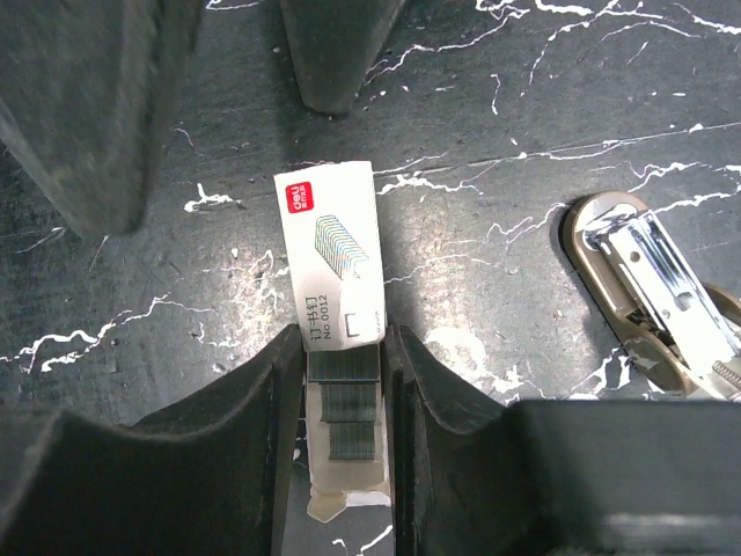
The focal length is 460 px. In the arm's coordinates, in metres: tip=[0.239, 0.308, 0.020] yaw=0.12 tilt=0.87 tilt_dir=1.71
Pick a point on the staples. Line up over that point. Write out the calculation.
Staples: at (330, 261)
Spot straight below the gripper: (346, 333)
Offset right in the picture ≈ -0.004 m
Offset up in the picture ≈ 0.023 m
Picture right, in the arm's axes = (cos(yaw), sin(yaw)) = (cos(0.12), sin(0.12)) = (0.993, 0.120)
Picture up, in the arm's axes = (-sin(yaw), cos(yaw)) = (-0.120, 0.993)
Move = offset right × picture right + offset up × picture up = -0.004 × (0.993, 0.120) + 0.023 × (-0.120, 0.993) = (-0.007, 0.022) m
New position = tip + move = (0.239, 0.308) + (-0.007, 0.022) = (0.232, 0.330) m
Length of the move = √((-0.007)² + 0.022²) = 0.023 m
Lined up before the move (within 0.02 m)? 0.023 ≥ 0.02, so no
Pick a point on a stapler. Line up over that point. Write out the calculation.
Stapler: at (655, 294)
Spot straight below the gripper: (346, 333)
Offset right in the picture ≈ 0.093 m
Offset up in the picture ≈ 0.013 m
Picture right, in the arm's axes = (cos(yaw), sin(yaw)) = (cos(0.12), sin(0.12)) = (0.993, 0.120)
Picture up, in the arm's axes = (-sin(yaw), cos(yaw)) = (-0.120, 0.993)
Move = offset right × picture right + offset up × picture up = 0.093 × (0.993, 0.120) + 0.013 × (-0.120, 0.993) = (0.091, 0.024) m
New position = tip + move = (0.239, 0.308) + (0.091, 0.024) = (0.330, 0.332) m
Length of the move = √(0.091² + 0.024²) = 0.094 m
Lined up before the move (within 0.02 m)? 0.094 ≥ 0.02, so no
